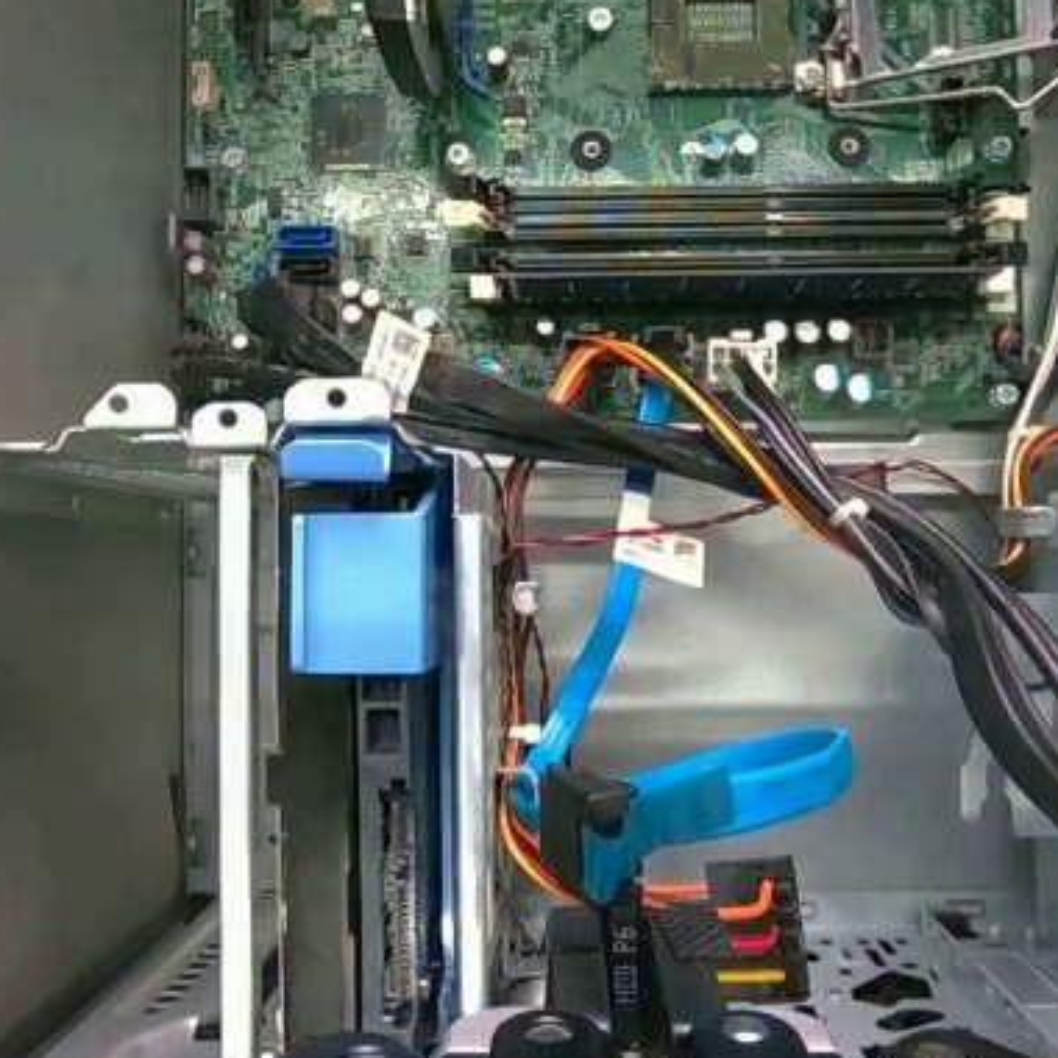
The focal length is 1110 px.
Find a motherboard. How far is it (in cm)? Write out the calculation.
Position in the image: (510, 104)
Edges: (187, 140), (1020, 140)
Span in the image = 1020 - 187 = 833 px
True span ~ 24.3 cm
Distance = focal length * true span / span in the image = 1110 * 24.3 / 833 = 32.4 cm
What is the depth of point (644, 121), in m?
0.322
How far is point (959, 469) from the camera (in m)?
0.325
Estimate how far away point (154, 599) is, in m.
0.309
